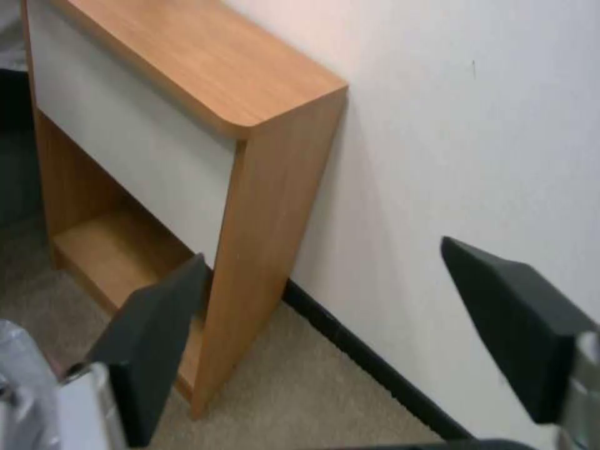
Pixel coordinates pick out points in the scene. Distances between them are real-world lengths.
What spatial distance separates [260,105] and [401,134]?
311 millimetres

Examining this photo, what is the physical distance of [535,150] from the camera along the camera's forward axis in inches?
18.57

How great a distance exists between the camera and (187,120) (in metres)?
0.341

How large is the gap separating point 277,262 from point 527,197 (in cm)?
44.3

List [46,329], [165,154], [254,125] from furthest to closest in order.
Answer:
1. [46,329]
2. [165,154]
3. [254,125]

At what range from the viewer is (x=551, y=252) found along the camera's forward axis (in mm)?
499

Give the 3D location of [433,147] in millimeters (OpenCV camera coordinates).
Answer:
(236, -104, 539)

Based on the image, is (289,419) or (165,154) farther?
(289,419)

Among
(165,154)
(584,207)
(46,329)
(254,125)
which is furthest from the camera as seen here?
(46,329)

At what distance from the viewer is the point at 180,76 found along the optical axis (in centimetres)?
32.5

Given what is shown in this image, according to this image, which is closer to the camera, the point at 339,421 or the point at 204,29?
the point at 204,29

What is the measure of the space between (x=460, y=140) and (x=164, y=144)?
46.3cm

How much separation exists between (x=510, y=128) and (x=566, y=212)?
13.3 cm

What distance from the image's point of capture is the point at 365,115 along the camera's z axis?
0.577m

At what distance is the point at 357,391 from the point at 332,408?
0.077m

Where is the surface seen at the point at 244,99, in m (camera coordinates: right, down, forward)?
(-0.064, -0.108, 0.347)

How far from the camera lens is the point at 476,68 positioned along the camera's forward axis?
0.477 metres

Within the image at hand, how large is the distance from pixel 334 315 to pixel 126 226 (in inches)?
19.94

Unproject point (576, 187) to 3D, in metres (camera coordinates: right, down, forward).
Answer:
(0.421, -0.044, 0.461)

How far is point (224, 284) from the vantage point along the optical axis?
41.4 centimetres

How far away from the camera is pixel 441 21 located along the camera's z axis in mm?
482

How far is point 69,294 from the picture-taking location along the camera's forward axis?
0.613 meters

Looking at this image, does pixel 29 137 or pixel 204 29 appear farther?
pixel 29 137
